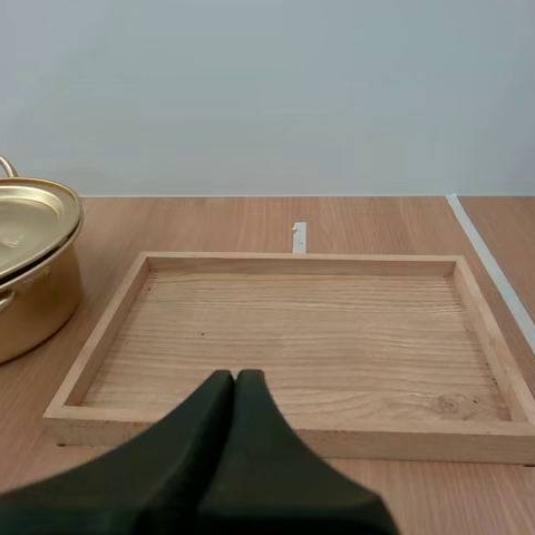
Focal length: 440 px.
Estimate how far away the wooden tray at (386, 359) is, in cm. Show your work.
True size ~ 25.9 cm
Edge pixels: (84, 347), (512, 360)
Apparent size = sqrt((512 - 84)**2 + (360 - 347)**2) = 428 px
Distance = focal length * true size / apparent size = 440 * 25.9 / 428 = 26.6 cm
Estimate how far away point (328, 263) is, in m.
0.34
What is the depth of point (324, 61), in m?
0.40
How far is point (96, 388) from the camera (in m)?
0.26
